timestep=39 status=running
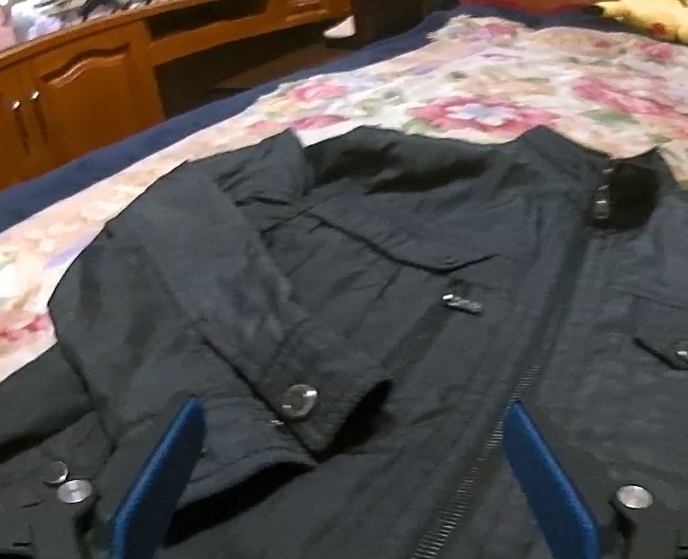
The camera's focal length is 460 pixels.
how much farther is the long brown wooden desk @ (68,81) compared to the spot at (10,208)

43 cm

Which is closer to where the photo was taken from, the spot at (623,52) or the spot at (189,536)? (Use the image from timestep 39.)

The spot at (189,536)

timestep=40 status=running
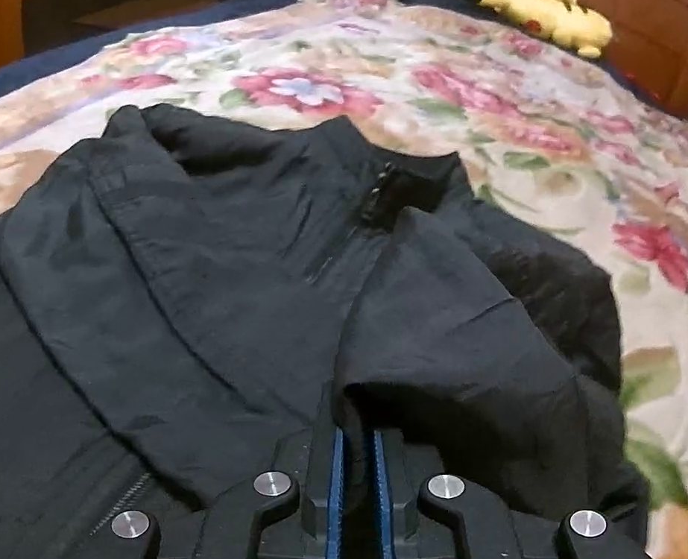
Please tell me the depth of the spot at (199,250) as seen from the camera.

30 cm

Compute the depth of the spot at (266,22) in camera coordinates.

93 cm

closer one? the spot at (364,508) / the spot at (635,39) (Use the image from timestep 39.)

The spot at (364,508)

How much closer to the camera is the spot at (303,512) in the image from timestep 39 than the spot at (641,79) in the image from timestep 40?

115 cm

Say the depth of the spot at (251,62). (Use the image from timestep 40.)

69 cm

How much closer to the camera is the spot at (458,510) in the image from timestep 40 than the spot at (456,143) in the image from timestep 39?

32 cm

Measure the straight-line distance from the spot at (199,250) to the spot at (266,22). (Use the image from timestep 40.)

85 cm

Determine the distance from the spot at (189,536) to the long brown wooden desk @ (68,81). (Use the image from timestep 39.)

116 cm

